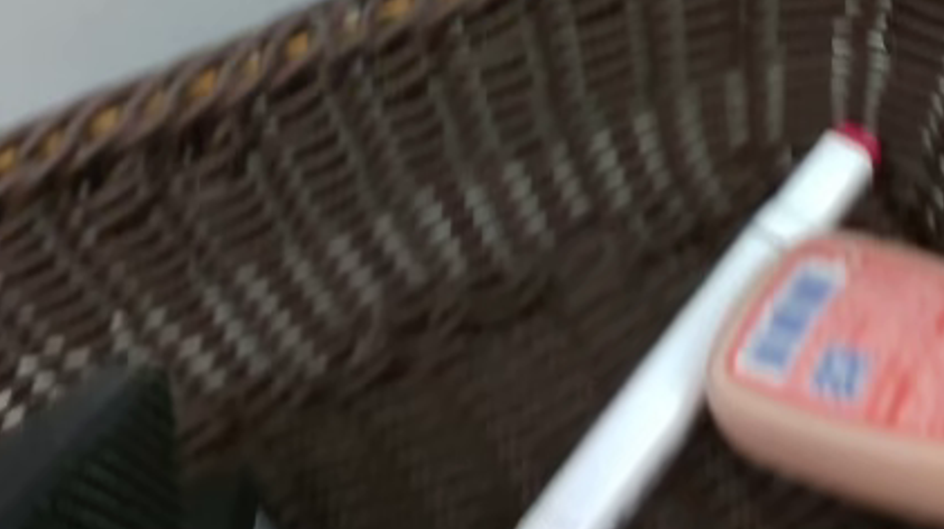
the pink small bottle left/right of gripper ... Right.
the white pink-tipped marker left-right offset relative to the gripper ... 24 millimetres right.
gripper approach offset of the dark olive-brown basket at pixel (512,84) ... 168 millimetres.
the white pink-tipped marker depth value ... 292 millimetres.
